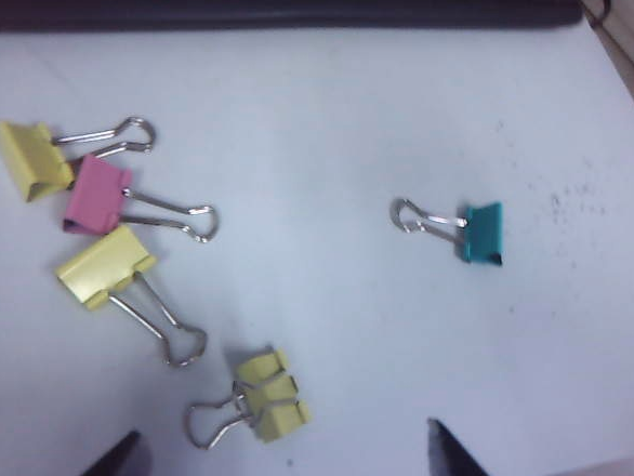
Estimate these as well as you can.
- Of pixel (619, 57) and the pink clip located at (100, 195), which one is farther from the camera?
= pixel (619, 57)
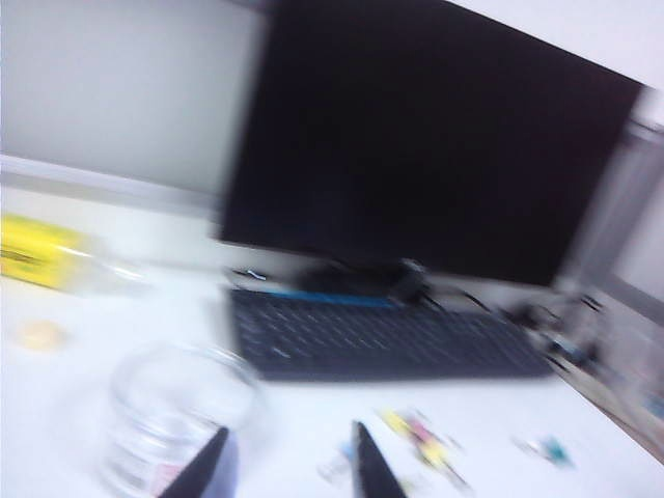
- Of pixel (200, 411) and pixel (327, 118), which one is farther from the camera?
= pixel (327, 118)
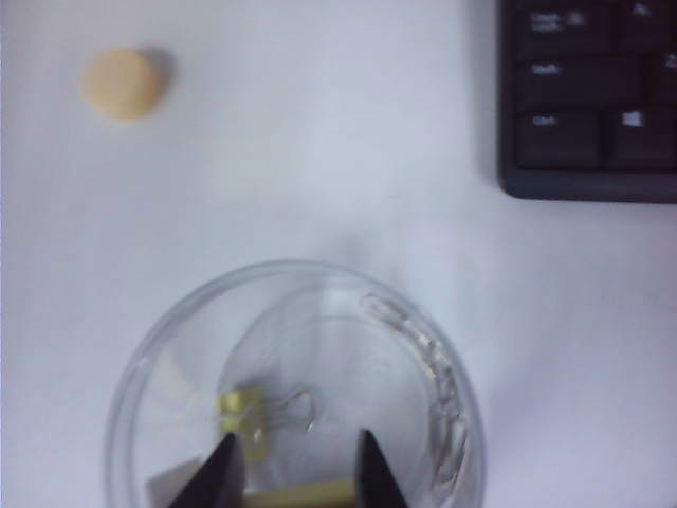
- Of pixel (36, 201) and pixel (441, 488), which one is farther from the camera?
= pixel (36, 201)
